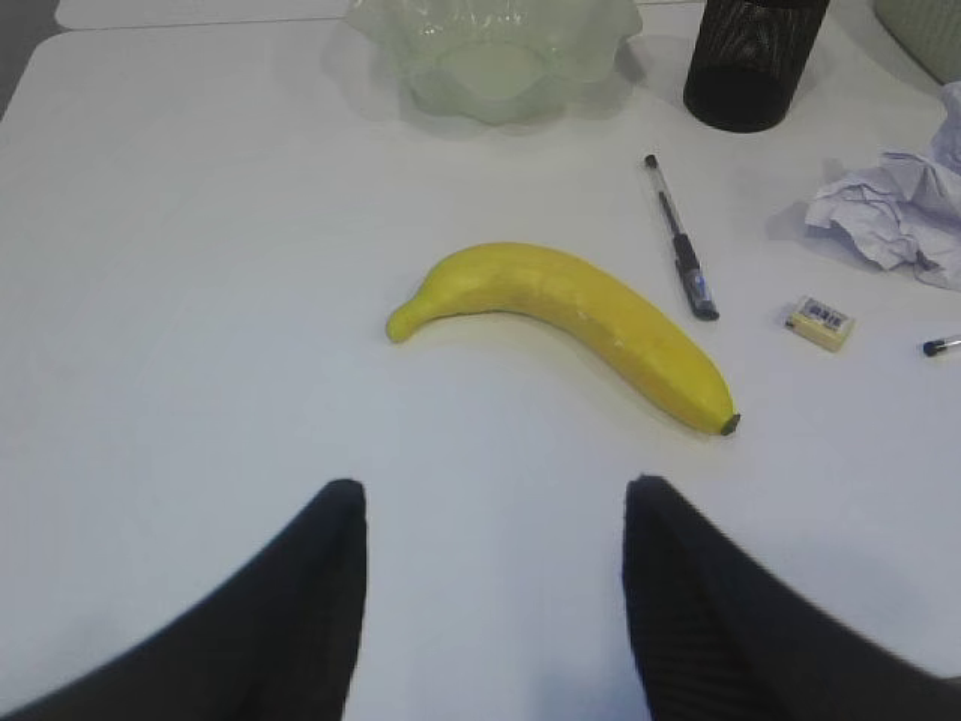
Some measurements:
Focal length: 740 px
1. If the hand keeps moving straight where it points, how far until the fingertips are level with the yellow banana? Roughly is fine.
about 29 cm
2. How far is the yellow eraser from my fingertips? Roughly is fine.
about 37 cm
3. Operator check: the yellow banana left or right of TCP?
right
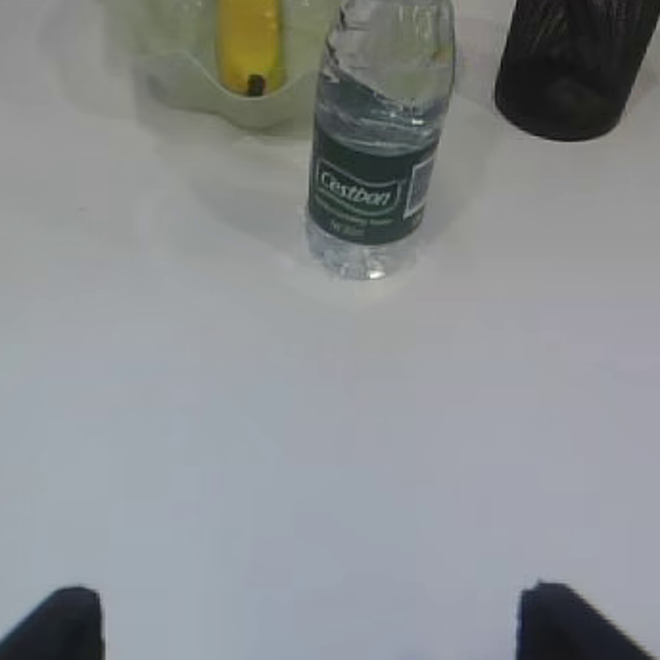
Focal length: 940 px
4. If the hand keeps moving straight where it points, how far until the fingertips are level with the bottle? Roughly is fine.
about 33 cm
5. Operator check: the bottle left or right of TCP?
right
